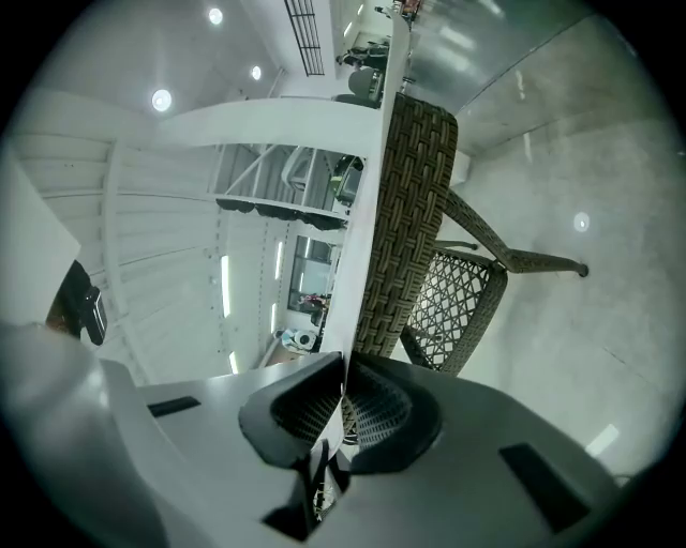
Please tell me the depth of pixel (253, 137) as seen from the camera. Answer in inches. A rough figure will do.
About 35 inches.

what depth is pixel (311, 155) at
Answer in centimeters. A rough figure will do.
It's 107 centimeters away.

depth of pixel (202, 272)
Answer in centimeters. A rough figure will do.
I'd say 235 centimeters.

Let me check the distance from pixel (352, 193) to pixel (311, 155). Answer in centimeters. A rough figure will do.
They're about 45 centimeters apart.

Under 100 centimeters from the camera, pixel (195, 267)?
No

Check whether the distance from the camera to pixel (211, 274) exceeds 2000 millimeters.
Yes

